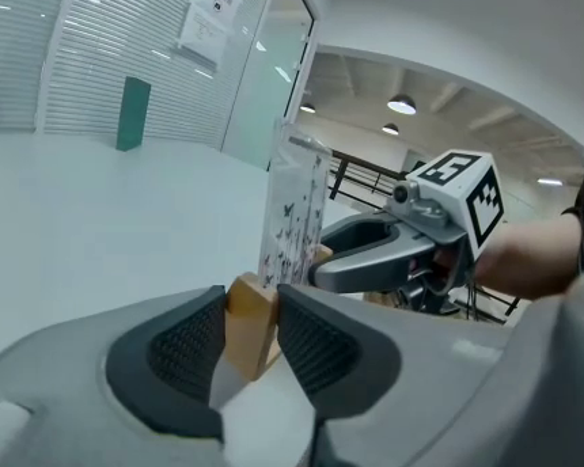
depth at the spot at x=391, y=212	22 cm
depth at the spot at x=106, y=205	27 cm
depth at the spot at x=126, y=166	43 cm
